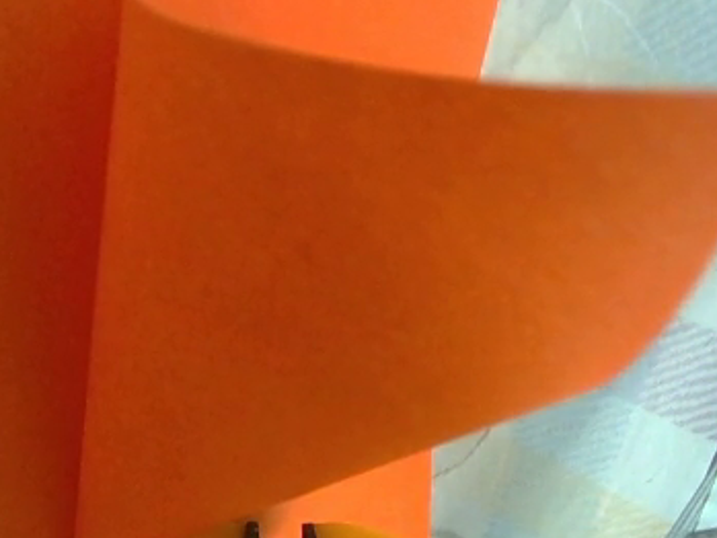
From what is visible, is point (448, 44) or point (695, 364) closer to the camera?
point (448, 44)

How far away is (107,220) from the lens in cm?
6.2

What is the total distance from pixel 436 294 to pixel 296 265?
12mm

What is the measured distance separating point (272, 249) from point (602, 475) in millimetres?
237

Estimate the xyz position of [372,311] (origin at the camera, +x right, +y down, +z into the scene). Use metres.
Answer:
(0.001, 0.003, 0.068)

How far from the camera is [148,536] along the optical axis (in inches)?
2.92

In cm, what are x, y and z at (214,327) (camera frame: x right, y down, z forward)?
(-1.2, 0.5, 6.7)

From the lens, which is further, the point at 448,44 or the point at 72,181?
the point at 448,44

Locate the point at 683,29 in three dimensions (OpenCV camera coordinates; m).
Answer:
(0.065, -0.048, 0.168)

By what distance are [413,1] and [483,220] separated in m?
0.033

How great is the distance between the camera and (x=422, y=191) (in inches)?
2.45

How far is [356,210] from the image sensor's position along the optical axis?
6.3 cm

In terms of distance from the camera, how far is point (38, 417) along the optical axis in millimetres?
64

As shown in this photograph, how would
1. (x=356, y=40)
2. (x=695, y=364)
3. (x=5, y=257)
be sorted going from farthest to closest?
(x=695, y=364) → (x=356, y=40) → (x=5, y=257)

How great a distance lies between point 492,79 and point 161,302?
61 millimetres

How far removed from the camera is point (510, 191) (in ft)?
0.208

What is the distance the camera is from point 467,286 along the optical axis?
0.223 feet

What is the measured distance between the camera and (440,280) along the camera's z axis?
0.221ft

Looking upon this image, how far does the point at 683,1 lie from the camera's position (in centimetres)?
16.1

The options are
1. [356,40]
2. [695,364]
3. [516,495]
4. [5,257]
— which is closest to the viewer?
[5,257]

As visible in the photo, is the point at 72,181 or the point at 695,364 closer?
the point at 72,181

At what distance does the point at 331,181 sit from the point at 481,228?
0.013m
